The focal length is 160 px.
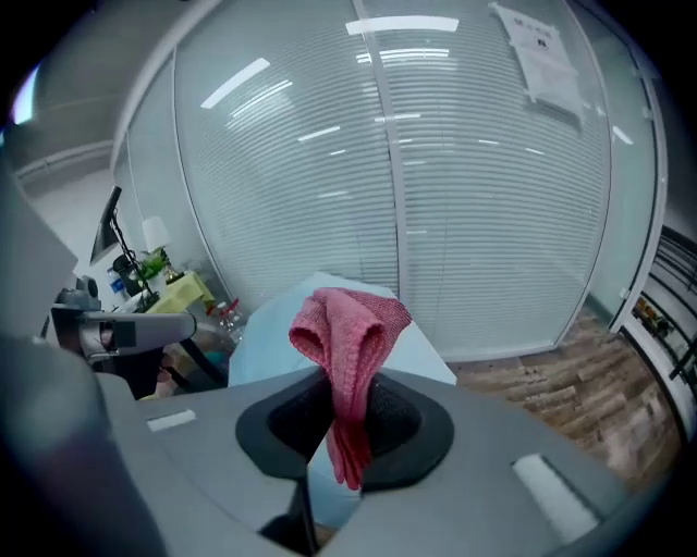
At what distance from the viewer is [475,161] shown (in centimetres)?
41.2

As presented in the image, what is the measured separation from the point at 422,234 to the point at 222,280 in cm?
124.3

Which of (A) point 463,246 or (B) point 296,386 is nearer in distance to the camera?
(B) point 296,386

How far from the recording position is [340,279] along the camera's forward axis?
2.092ft

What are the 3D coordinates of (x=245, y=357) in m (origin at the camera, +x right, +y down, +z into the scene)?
(-0.349, 0.263, 0.473)

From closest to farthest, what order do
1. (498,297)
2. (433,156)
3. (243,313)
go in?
1. (433,156)
2. (498,297)
3. (243,313)

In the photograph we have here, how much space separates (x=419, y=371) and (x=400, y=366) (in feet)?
0.174

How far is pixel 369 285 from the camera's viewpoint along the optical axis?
57.0 centimetres

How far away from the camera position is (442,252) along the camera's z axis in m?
0.605

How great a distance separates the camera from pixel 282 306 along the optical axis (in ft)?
1.695

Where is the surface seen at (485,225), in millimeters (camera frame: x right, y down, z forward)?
(522, -208, 509)

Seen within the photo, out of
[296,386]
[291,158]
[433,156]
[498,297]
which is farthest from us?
[498,297]

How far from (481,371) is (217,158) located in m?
1.825

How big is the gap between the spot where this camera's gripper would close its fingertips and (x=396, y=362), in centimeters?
32.1

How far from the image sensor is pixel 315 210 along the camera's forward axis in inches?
25.24

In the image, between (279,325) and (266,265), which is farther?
(266,265)

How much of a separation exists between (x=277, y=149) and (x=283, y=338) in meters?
0.714

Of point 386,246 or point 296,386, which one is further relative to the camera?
point 386,246

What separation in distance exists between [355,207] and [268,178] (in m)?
0.405

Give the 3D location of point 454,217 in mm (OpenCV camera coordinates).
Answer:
(392, -233, 528)

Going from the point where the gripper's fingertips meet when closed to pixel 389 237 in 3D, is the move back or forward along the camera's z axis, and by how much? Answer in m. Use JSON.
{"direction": "forward", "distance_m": 0.524}

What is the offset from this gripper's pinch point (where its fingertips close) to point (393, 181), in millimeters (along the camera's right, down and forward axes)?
(164, -400, 411)

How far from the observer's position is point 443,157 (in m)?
0.437

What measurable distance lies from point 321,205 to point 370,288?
1.267 feet

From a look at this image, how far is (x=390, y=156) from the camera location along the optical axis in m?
0.478

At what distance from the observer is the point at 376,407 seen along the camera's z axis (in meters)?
0.073

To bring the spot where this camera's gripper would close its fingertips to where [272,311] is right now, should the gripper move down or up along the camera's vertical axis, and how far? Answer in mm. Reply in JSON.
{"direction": "down", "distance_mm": 56}
